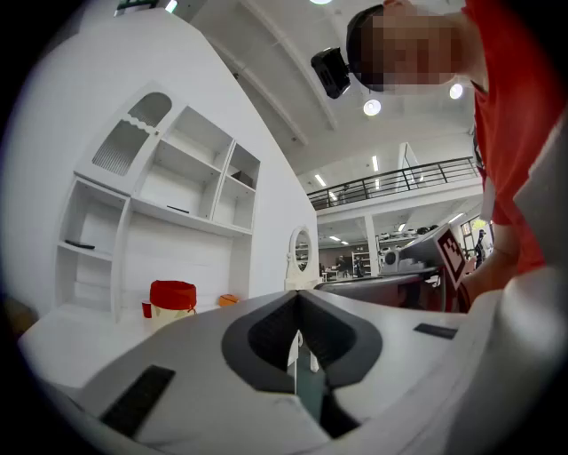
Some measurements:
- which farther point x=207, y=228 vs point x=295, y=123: point x=295, y=123
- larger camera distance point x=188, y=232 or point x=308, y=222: point x=308, y=222
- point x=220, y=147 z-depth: 839 millimetres
